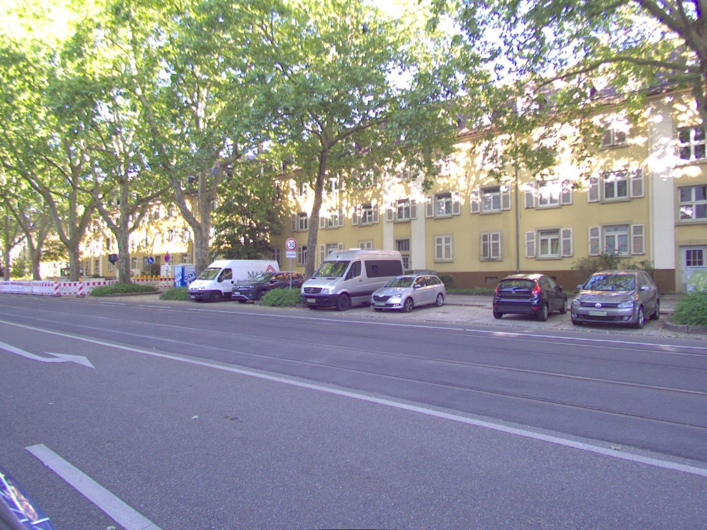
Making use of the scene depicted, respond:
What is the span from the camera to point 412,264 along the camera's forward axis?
3152 cm

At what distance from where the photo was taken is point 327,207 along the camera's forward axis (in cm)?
3698

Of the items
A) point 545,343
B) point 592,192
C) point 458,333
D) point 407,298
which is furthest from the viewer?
point 592,192

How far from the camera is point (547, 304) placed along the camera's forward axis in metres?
14.2

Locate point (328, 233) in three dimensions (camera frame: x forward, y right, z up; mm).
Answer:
(36907, -2138, 2552)

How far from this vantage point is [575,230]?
25059 mm

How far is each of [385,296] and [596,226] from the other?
14.4m

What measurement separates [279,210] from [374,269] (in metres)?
20.8

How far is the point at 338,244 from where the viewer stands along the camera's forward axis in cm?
3607

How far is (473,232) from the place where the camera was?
94.7 feet

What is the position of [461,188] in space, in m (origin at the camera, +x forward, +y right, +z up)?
(29.42, 7.25, 4.94)

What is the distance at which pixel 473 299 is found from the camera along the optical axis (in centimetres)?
2276

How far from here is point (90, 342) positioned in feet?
32.6

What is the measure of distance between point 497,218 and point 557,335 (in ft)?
61.6

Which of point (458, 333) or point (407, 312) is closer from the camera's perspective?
point (458, 333)

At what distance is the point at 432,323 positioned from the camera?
535 inches

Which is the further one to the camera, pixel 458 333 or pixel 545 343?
pixel 458 333

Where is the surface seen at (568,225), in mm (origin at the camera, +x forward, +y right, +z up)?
(25275, 12340, 2237)

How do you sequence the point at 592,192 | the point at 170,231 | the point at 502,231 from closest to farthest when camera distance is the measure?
the point at 592,192, the point at 502,231, the point at 170,231

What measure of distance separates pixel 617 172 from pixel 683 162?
114 inches

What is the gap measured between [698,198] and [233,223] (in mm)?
32388

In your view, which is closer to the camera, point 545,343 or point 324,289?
point 545,343

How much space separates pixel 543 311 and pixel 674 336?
3626mm
